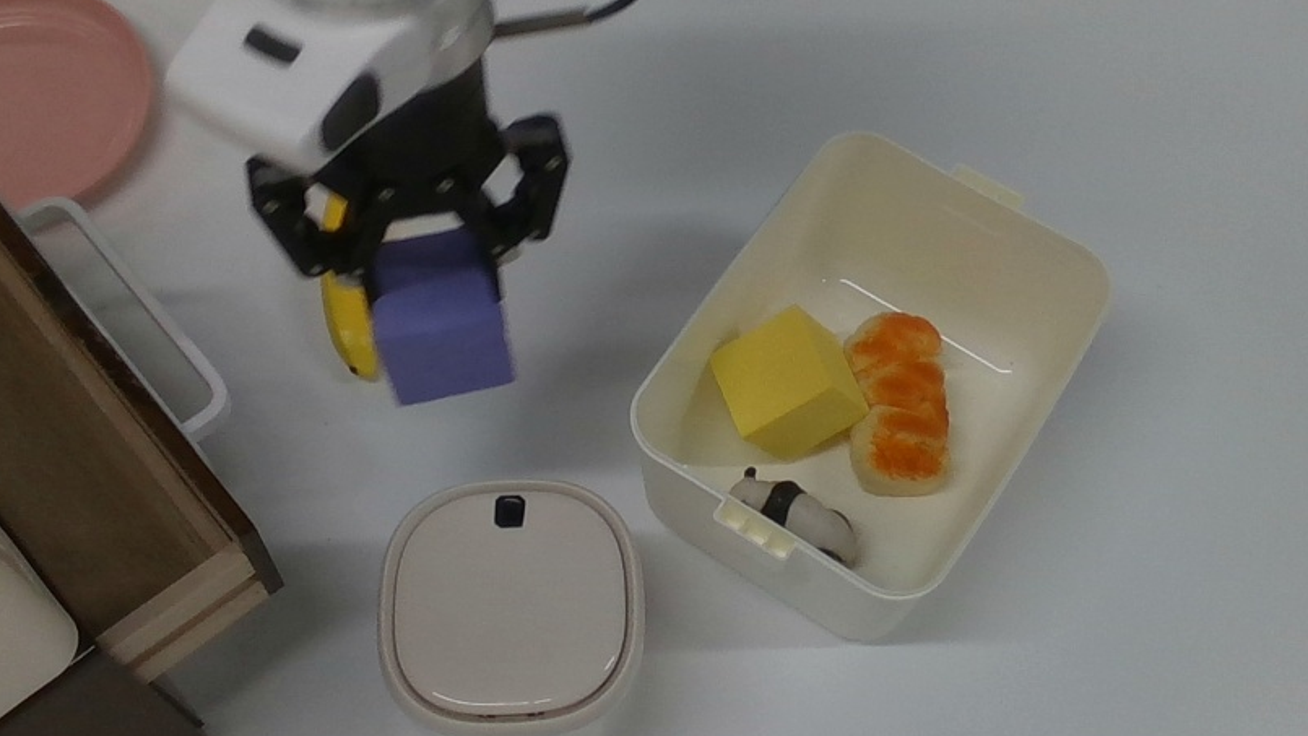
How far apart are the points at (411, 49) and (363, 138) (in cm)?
6.2
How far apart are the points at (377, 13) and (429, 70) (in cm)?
3.6
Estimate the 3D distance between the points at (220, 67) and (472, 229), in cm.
16.7
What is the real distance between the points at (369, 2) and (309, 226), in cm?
18.3
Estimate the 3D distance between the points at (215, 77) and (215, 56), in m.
0.009
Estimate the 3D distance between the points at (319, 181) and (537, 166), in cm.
9.4
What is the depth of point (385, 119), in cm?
56.0
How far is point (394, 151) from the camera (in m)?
0.576
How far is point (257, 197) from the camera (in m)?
0.617
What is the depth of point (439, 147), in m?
0.581
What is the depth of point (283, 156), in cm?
50.6
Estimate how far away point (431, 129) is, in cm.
57.1
